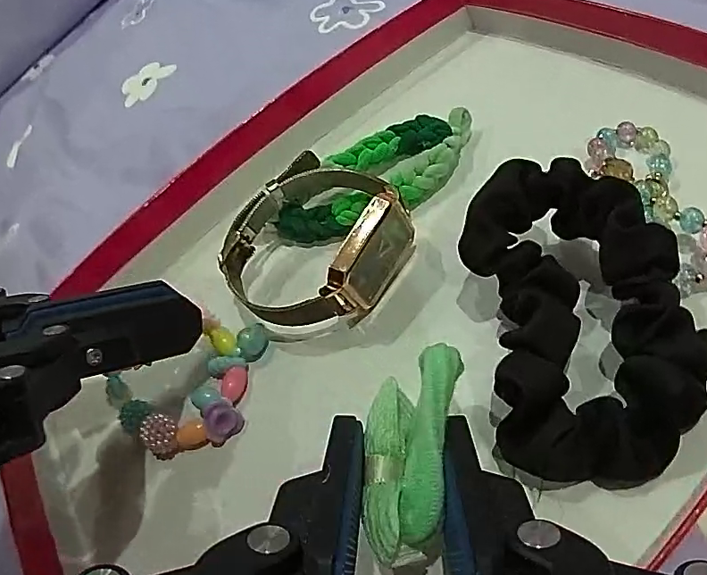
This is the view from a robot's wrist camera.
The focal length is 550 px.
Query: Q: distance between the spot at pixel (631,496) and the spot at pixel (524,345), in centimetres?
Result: Approx. 4.5 centimetres.
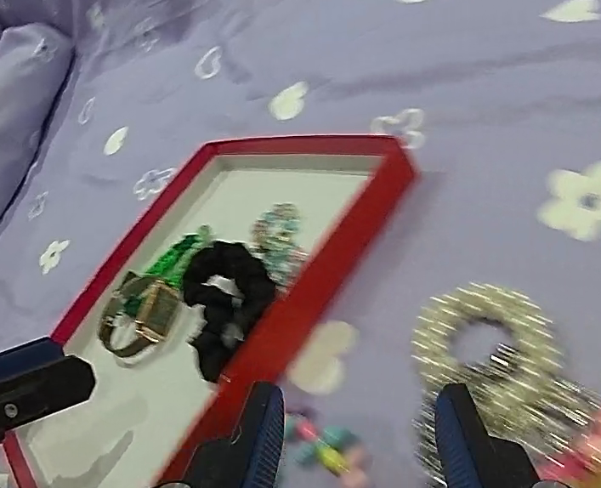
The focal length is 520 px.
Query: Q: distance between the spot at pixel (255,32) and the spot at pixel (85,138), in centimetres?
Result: Approx. 28.7 centimetres.
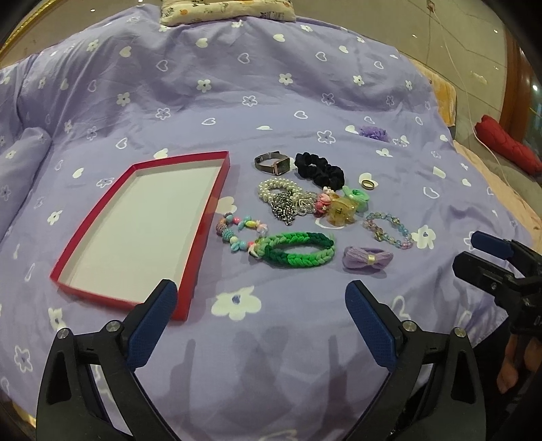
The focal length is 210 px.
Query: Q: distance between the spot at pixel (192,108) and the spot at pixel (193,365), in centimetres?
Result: Approx. 57.5 centimetres.
